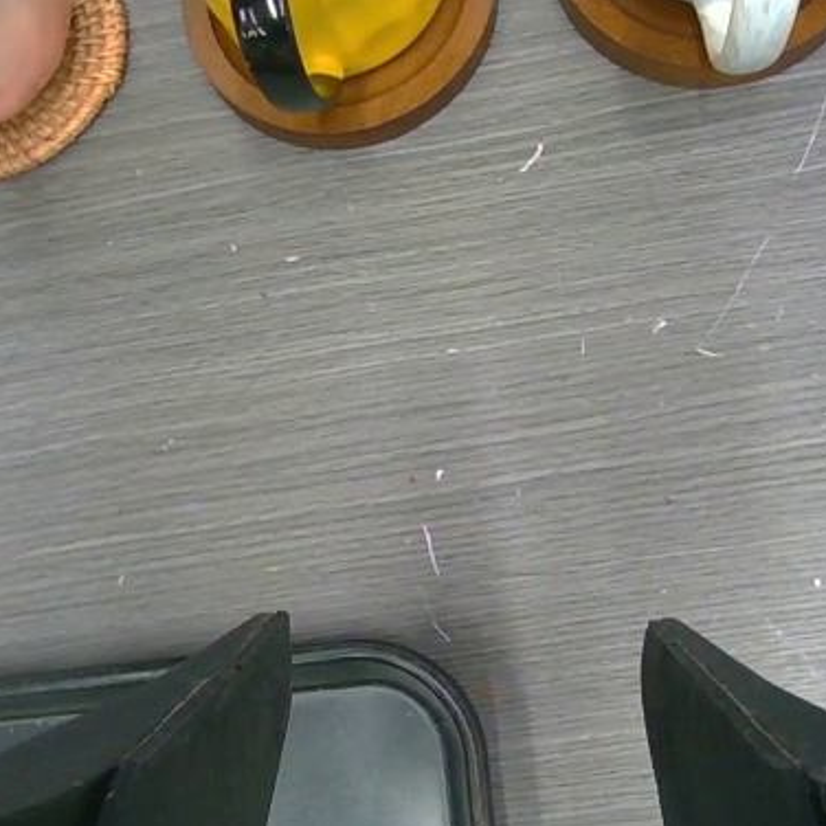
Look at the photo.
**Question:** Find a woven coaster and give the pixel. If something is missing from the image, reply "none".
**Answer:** (60, 108)

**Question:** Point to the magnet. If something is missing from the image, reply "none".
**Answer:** none

